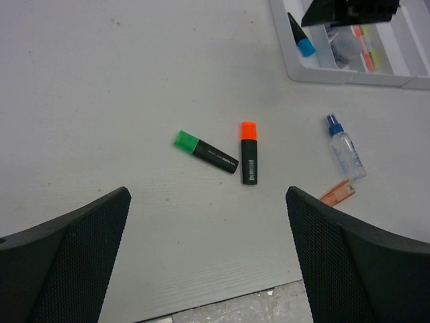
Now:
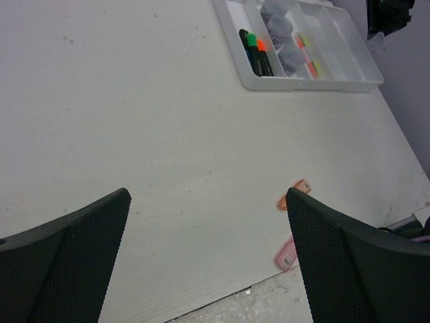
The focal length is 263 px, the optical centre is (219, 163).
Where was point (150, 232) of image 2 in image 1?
[177, 220]
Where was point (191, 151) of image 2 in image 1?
[226, 141]
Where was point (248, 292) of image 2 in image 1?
[270, 293]
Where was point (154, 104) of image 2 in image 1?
[193, 91]
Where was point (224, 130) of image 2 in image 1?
[262, 123]
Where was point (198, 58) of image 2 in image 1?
[243, 45]
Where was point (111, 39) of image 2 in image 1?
[156, 22]
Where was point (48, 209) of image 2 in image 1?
[84, 187]
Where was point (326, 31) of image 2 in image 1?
hidden
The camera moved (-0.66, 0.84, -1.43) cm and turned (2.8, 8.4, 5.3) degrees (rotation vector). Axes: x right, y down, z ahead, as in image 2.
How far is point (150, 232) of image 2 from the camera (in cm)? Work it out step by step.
Match in image 1: (177, 220)
Lens distortion: small
With the camera's turn undone = (177, 220) rotated by (-2.8, -8.4, -5.3) degrees = (142, 241)
Disparity in y = 241 - 232 = 9 px, too small to triangulate
Estimated depth ≈ 36.9 cm
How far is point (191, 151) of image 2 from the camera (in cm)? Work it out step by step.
Match in image 1: (226, 141)
Lens distortion: small
With the camera's turn undone = (226, 141) rotated by (-2.8, -8.4, -5.3) degrees = (186, 155)
Disparity in x = 186 - 191 = -5 px, too small to triangulate
Estimated depth ≈ 44.4 cm
